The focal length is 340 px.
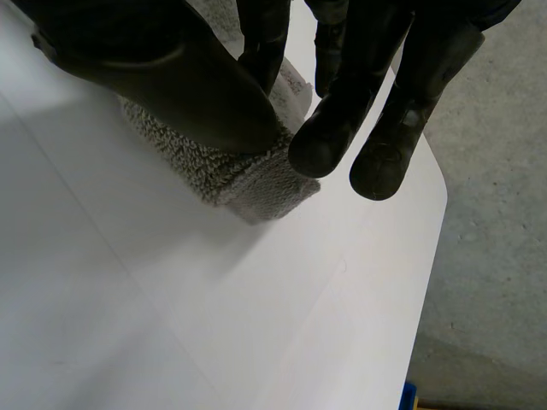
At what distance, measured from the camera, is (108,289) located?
13.4cm

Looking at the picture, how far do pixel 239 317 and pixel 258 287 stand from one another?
0.02m

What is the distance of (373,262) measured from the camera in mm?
304

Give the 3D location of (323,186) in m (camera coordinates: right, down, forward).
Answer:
(0.043, -0.013, 0.272)

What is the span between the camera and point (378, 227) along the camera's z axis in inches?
13.00

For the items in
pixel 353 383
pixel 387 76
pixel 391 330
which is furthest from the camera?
pixel 387 76

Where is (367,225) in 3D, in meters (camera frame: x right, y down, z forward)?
(0.091, 0.021, 0.314)

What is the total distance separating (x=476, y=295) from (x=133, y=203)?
0.72 meters

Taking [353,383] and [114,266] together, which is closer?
[114,266]

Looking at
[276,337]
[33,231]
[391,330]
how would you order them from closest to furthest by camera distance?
[33,231] < [276,337] < [391,330]

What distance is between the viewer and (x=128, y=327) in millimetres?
135

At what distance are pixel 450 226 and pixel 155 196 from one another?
0.61m

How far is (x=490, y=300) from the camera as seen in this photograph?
0.65 m

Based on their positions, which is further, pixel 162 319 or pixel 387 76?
pixel 387 76

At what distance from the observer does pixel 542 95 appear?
1.544ft

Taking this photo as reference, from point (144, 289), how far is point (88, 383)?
0.04 metres

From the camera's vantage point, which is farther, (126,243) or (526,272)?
(526,272)

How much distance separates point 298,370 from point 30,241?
156mm

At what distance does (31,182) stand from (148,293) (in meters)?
0.06

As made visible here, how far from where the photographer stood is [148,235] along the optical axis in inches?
5.99

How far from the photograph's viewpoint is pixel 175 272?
0.16 metres

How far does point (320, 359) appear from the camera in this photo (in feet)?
0.71

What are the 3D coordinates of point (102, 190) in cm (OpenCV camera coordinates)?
(-7.1, -0.5, 14.3)
